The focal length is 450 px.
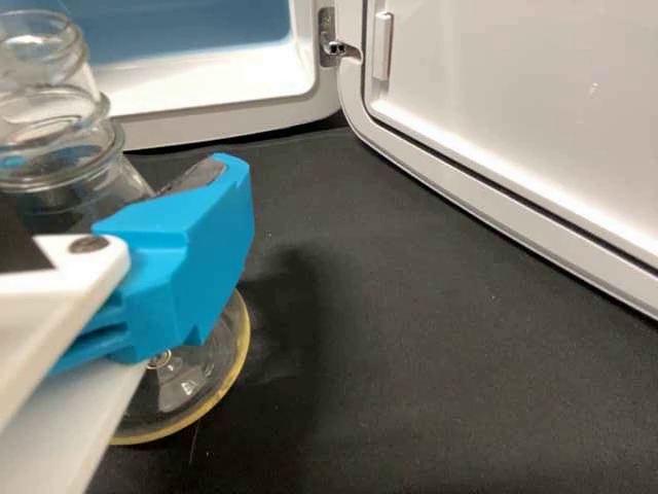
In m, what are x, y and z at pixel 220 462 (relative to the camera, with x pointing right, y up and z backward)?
(-0.036, -0.074, -0.156)

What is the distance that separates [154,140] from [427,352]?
0.731 ft

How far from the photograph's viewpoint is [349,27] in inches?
9.95

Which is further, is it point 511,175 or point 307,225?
point 307,225

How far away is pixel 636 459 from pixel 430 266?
0.345ft

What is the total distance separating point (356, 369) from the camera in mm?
179

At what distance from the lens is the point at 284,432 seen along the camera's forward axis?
0.162m

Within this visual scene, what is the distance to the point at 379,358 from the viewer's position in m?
0.182

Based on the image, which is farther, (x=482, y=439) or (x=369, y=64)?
(x=369, y=64)

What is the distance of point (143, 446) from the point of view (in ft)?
0.527

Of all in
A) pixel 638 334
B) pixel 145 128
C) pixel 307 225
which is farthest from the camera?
pixel 145 128

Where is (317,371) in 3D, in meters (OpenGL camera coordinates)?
(-0.003, -0.049, -0.179)

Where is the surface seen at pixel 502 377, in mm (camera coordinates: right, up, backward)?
(69, -50, -174)

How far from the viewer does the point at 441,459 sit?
15.3cm

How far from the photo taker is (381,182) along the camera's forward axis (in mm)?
267

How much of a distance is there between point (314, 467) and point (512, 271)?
127 millimetres

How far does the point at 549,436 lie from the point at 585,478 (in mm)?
15

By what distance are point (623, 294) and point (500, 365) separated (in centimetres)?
6.1

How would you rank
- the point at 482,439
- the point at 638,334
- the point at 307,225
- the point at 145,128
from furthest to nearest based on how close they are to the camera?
the point at 145,128, the point at 307,225, the point at 638,334, the point at 482,439

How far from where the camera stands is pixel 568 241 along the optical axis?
19.6cm

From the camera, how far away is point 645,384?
170 millimetres

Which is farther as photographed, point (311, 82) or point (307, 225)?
point (311, 82)

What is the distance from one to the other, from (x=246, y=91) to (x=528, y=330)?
226mm
